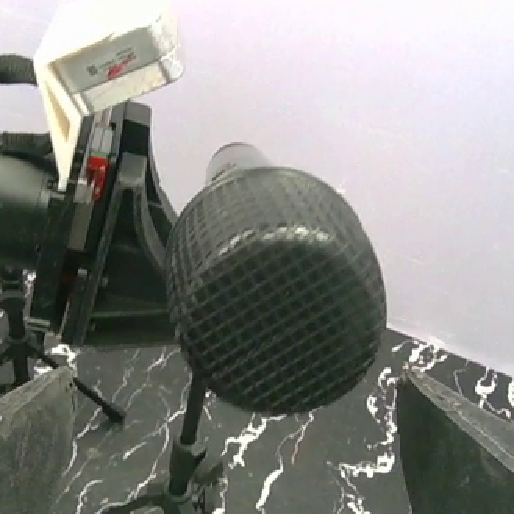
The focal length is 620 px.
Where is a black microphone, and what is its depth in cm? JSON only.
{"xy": [277, 294], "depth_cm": 10.0}
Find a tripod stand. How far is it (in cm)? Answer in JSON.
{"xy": [191, 492], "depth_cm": 45.8}
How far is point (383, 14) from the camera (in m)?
0.592
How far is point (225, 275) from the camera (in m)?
0.098
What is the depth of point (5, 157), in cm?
25.5
